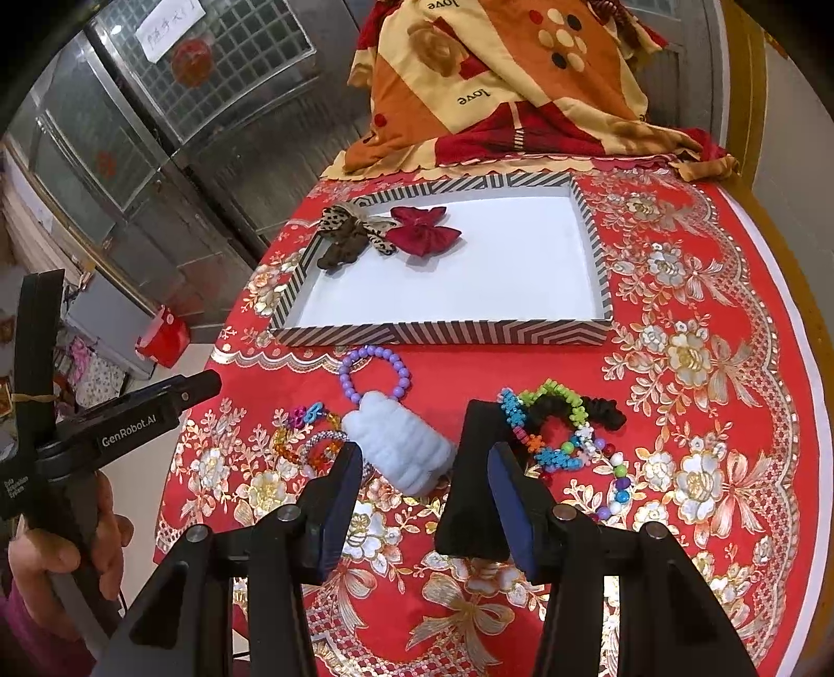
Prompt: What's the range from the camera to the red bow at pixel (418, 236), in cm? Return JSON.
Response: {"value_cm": 32.8}

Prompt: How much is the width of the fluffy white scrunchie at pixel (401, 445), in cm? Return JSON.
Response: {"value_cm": 4.7}

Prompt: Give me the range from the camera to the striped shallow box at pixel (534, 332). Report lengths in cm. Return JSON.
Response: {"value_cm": 23.9}

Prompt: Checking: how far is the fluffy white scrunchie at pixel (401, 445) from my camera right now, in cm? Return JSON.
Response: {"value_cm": 21.1}

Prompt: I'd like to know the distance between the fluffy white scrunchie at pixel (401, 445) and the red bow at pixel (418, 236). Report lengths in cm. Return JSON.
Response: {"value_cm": 22.8}

